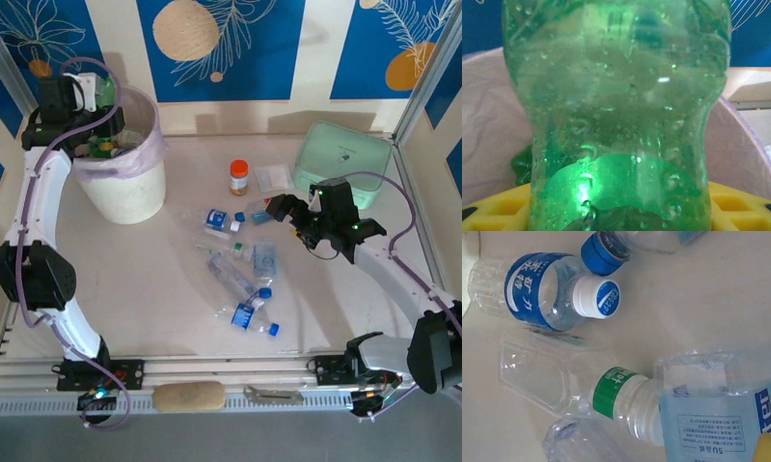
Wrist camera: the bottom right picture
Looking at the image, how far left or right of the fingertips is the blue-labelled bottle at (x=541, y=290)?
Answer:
left: 2.4cm
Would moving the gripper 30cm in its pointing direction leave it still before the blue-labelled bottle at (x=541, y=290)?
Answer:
no
